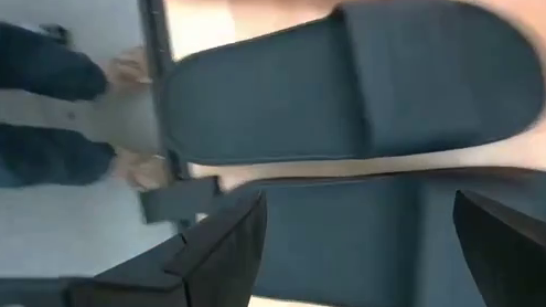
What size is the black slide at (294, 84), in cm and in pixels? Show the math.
True span ≈ 23.9 cm
Edges: (158, 94), (540, 67)
Span in pixels = √((540 - 158)² + (94 - 67)²) = 383 px
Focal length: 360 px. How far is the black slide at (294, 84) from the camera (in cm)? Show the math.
Depth = focal length × true span / span in pixels = 360 × 23.9 / 383 = 22.5 cm
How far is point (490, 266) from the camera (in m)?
0.086
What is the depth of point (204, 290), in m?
0.065
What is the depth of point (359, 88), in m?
0.207
